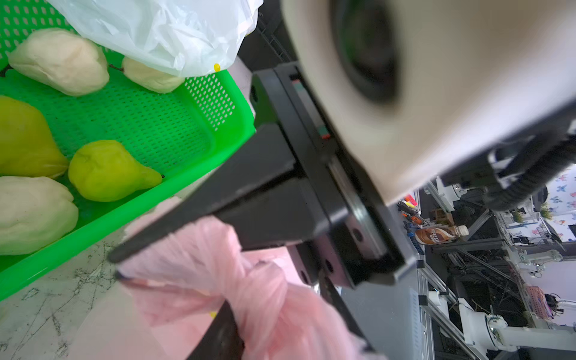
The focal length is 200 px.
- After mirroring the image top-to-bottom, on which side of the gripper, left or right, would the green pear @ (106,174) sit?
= left
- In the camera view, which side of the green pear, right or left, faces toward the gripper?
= right
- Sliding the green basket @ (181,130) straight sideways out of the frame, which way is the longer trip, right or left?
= right
